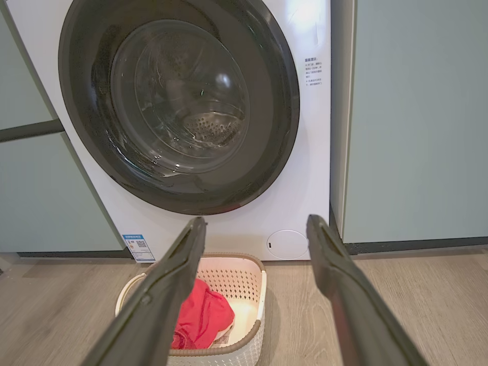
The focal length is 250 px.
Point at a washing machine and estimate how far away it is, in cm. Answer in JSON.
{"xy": [187, 80], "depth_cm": 50.1}
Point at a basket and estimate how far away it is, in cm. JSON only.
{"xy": [232, 272], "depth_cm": 60.3}
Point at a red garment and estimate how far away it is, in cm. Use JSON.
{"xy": [205, 318], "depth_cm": 54.0}
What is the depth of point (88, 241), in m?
0.767
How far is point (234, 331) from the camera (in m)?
0.565
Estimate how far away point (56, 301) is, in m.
0.740
